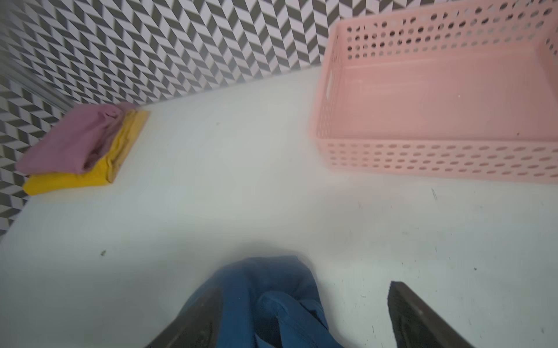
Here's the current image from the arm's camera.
Depth comparison of the pink perforated basket near (437, 159) and the folded mauve-pink t-shirt near (69, 141): the farther is the folded mauve-pink t-shirt.
From where the picture was taken, the folded yellow t-shirt near (72, 180) is about 0.43 metres away.
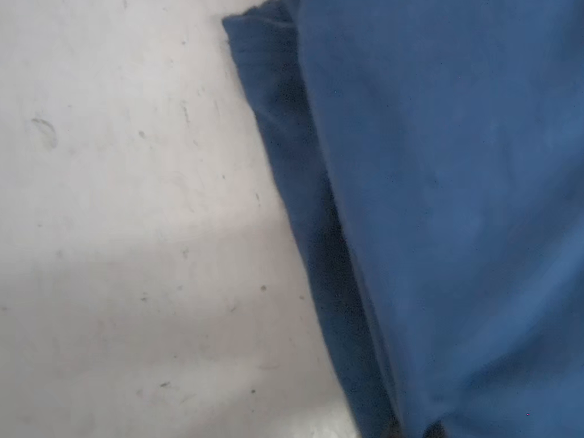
Depth comparison of the surface at (216, 311) and the navy t-shirt near (554, 168): the farther is the surface at (216, 311).
From where the picture was taken, the surface at (266, 73) is about 0.12 metres away.
